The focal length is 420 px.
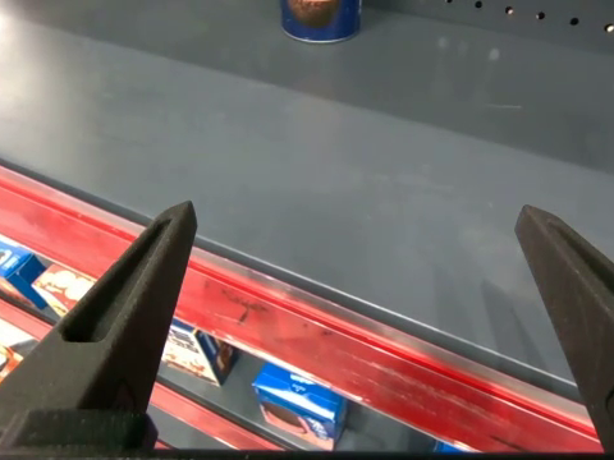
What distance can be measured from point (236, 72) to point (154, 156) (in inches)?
4.09

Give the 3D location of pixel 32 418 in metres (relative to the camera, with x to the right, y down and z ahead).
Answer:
(-0.039, 0.027, 0.062)

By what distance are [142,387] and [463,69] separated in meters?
0.311

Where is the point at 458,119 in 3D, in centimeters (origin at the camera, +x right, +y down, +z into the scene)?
(9.9, -7.2, 26.6)

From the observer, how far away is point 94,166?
0.772 feet

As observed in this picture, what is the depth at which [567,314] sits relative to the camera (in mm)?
97

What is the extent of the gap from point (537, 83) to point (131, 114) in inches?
11.24

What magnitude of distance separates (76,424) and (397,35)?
1.188ft

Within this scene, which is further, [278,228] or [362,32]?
[362,32]

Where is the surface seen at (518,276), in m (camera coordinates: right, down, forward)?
(0.096, 0.021, 0.184)

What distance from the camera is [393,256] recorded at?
193 millimetres

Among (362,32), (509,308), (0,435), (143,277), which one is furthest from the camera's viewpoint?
(362,32)

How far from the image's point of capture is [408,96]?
28.5 cm

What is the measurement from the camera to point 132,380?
0.279 ft

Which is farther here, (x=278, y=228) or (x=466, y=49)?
(x=466, y=49)

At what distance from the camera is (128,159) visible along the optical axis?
0.240 metres

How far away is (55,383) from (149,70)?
0.933ft

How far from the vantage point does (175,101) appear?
0.280 meters

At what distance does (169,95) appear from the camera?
0.286m

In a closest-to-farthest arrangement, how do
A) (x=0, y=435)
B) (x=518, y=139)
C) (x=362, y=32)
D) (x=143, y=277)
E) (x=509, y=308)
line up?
(x=0, y=435) < (x=143, y=277) < (x=509, y=308) < (x=518, y=139) < (x=362, y=32)

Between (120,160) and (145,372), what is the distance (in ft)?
0.581

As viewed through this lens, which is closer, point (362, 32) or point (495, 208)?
point (495, 208)

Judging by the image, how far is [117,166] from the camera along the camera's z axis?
23.5 centimetres
